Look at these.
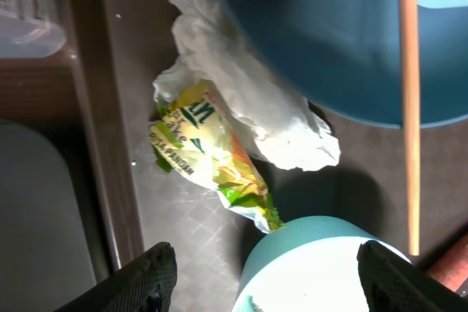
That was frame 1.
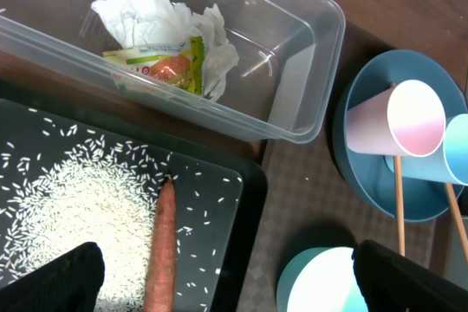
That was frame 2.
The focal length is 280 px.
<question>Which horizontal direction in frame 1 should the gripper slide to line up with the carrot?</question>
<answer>Right.</answer>
